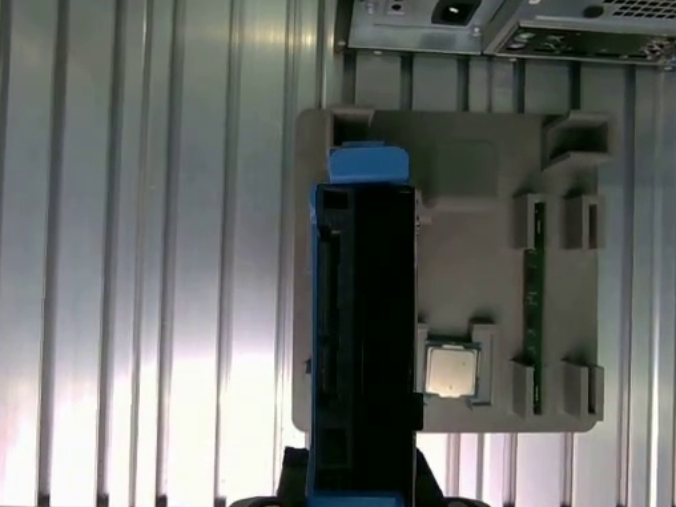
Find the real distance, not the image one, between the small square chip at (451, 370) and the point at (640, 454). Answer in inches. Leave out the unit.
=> 6.2
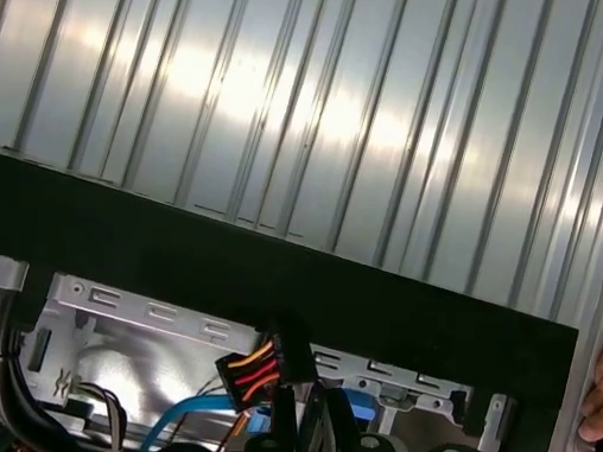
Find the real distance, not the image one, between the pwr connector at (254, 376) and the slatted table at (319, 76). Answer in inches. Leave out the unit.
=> 9.8
